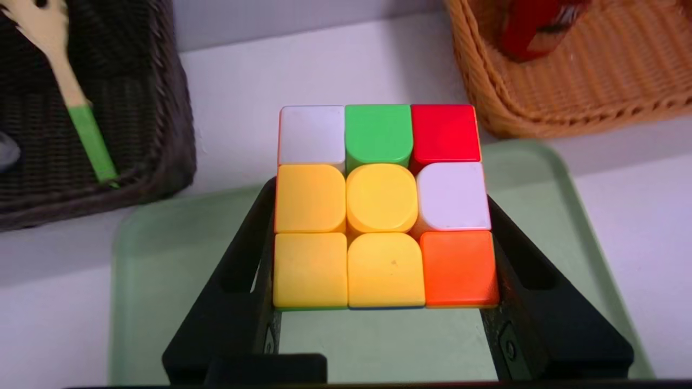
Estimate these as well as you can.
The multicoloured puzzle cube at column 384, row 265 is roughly 60 mm across.
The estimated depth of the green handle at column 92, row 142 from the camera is 261 mm.
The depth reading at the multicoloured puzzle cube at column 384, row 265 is 94 mm.
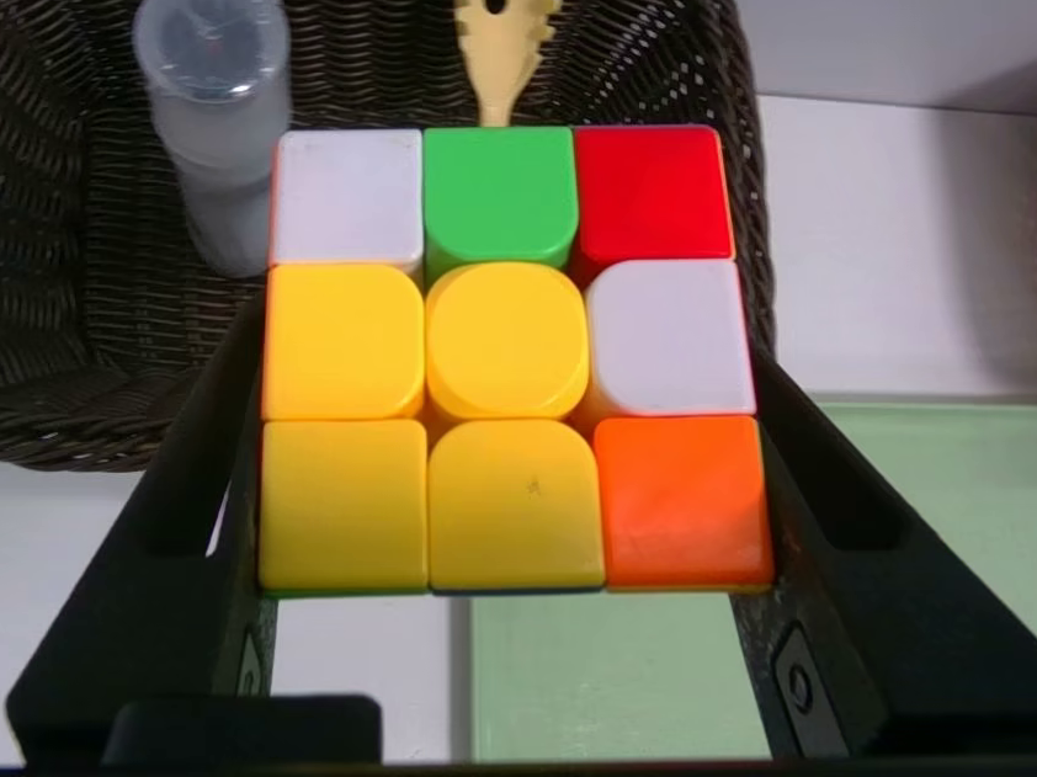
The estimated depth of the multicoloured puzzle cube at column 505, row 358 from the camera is 99 mm.
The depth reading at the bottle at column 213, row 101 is 204 mm.
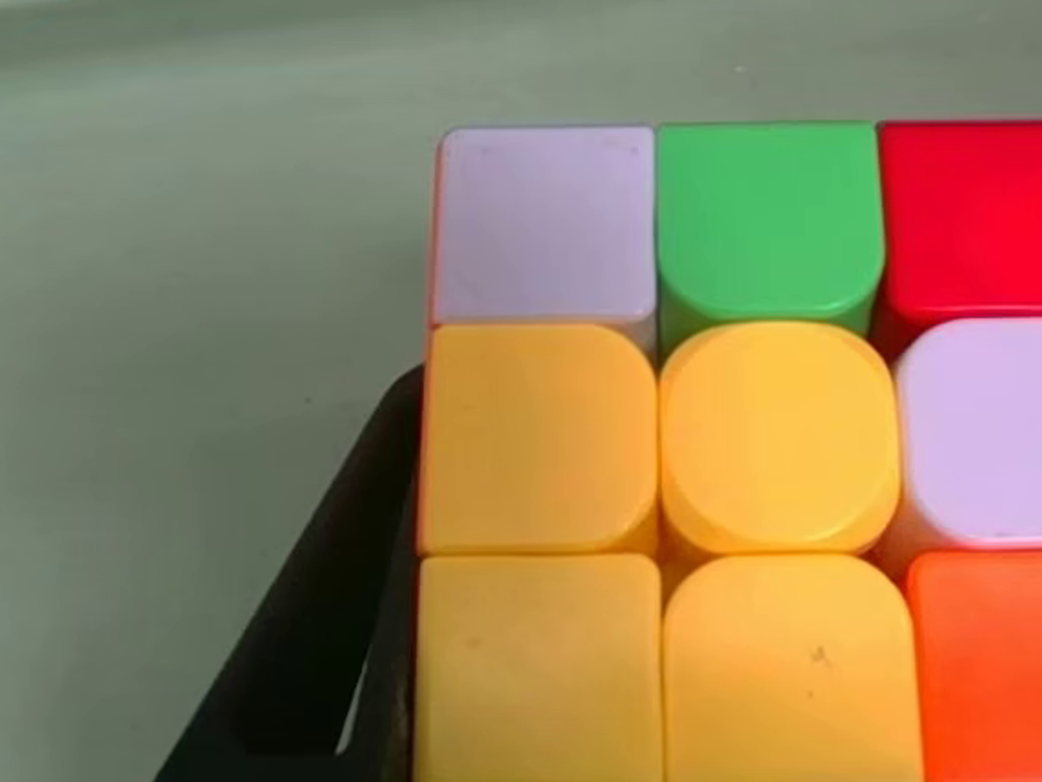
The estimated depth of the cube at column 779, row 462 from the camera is 97 mm.
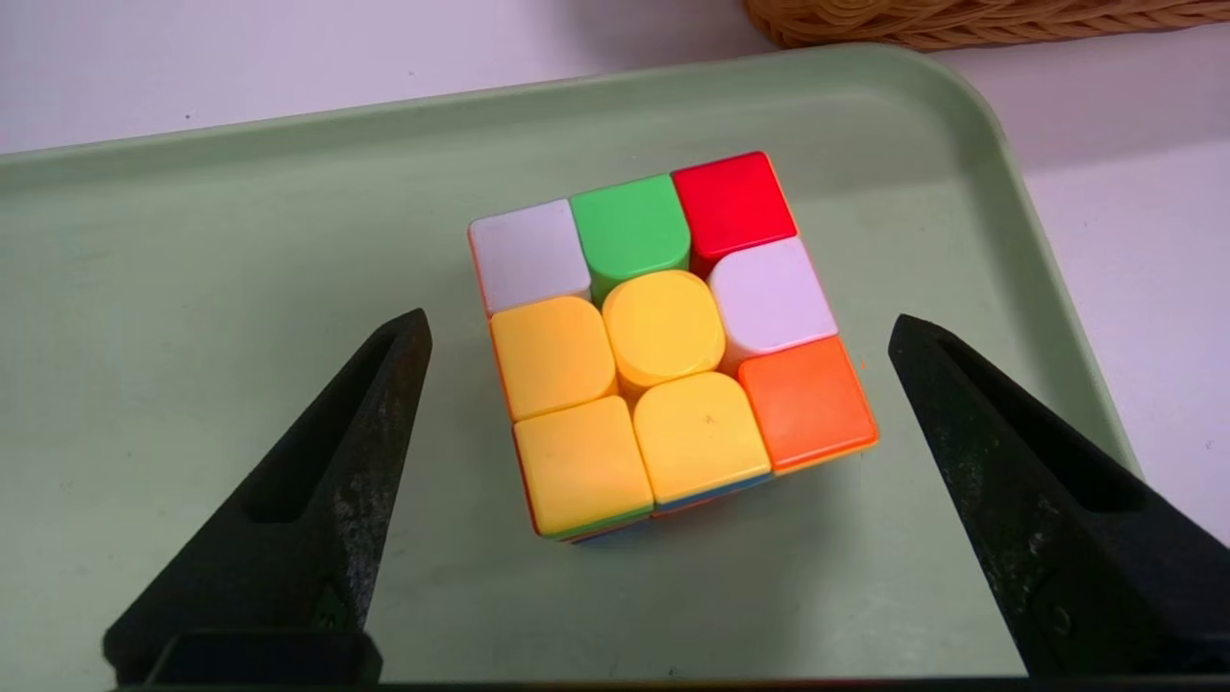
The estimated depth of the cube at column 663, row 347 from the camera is 101 mm.
